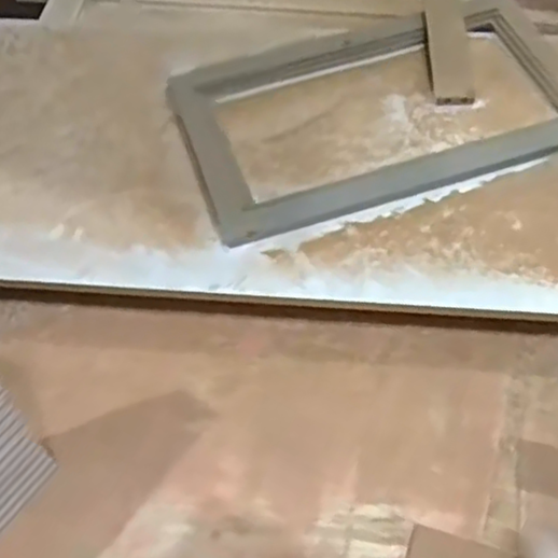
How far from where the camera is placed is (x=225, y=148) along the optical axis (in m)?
0.814

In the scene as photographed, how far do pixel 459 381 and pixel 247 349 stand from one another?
0.669 ft

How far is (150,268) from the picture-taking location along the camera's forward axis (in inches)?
28.16

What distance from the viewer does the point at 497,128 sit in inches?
31.42

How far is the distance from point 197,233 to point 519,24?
1.570 ft

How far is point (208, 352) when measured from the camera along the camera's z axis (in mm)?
738

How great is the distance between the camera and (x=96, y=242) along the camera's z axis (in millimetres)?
748

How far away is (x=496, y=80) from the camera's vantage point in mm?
840

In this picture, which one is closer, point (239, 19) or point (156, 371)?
point (156, 371)

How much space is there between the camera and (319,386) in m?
0.701

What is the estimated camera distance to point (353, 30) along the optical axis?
35.92 inches

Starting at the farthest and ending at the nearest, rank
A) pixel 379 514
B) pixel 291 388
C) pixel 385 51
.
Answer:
1. pixel 385 51
2. pixel 291 388
3. pixel 379 514

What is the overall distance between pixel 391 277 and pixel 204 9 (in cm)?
49.9

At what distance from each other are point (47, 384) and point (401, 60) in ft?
1.717

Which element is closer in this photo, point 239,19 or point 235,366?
point 235,366

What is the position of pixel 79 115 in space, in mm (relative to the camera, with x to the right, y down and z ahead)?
(-226, -184, 861)

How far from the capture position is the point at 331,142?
805 mm

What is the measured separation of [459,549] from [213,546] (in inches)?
7.82

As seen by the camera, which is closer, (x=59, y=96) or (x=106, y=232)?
(x=106, y=232)

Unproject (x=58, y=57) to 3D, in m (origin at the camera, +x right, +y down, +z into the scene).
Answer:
(-0.272, -0.274, 0.943)

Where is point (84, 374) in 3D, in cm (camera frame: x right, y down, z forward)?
(-18.4, 9.0, 72.1)

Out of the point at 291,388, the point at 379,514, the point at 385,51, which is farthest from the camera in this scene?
the point at 385,51

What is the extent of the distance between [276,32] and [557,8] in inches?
15.01
